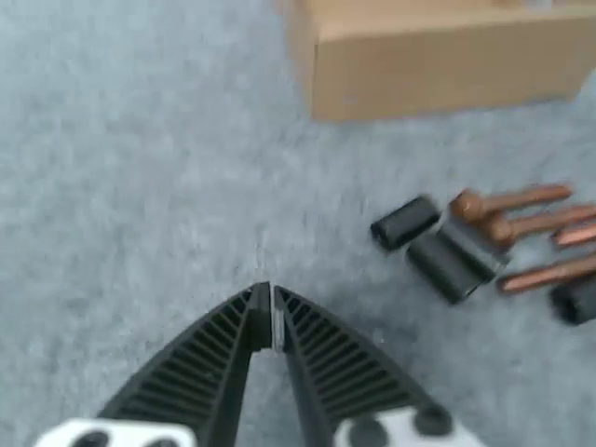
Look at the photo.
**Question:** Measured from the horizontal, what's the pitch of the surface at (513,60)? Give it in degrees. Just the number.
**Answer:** 89

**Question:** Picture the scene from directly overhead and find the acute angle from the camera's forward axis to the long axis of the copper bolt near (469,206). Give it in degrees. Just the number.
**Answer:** 68

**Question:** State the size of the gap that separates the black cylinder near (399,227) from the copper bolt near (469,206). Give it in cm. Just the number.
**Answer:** 1

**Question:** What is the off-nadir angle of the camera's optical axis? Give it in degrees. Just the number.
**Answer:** 34

